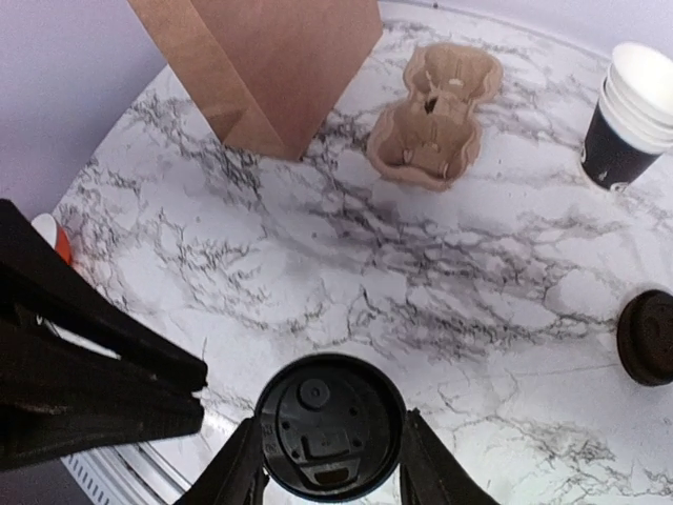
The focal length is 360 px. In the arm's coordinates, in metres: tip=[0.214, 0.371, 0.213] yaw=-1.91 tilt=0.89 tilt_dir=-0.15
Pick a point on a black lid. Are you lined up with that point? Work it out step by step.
Black lid: at (330, 412)
Where the gripper would land if lowered straight down: (368, 418)
Error right in the picture ≈ -0.019 m
Error up in the picture ≈ 0.003 m
Picture right, in the arm's axes = (cos(yaw), sin(yaw)) = (cos(-1.91), sin(-1.91)) = (-0.333, -0.943)
Picture up, in the arm's axes = (-sin(yaw), cos(yaw)) = (0.943, -0.333)
Move = error right × picture right + error up × picture up = -0.019 × (-0.333, -0.943) + 0.003 × (0.943, -0.333) = (0.009, 0.017) m
Target = tip + move = (0.214, 0.371) + (0.009, 0.017) = (0.223, 0.388) m
Length of the move = √(0.009² + 0.017²) = 0.019 m
Lined up (within 0.02 m)? 0.019 < 0.02, so yes
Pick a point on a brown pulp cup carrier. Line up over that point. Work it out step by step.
Brown pulp cup carrier: at (424, 144)
Where the gripper would land if lowered straight down: (368, 418)
Error right in the picture ≈ 0.060 m
Error up in the picture ≈ 0.260 m
Picture right, in the arm's axes = (cos(yaw), sin(yaw)) = (cos(-1.91), sin(-1.91)) = (-0.333, -0.943)
Picture up, in the arm's axes = (-sin(yaw), cos(yaw)) = (0.943, -0.333)
Move = error right × picture right + error up × picture up = 0.060 × (-0.333, -0.943) + 0.260 × (0.943, -0.333) = (0.225, -0.143) m
Target = tip + move = (0.214, 0.371) + (0.225, -0.143) = (0.439, 0.228) m
Length of the move = √(0.225² + (-0.143)²) = 0.267 m
Lined up already (within 0.02 m)? 0.267 ≥ 0.02, so no
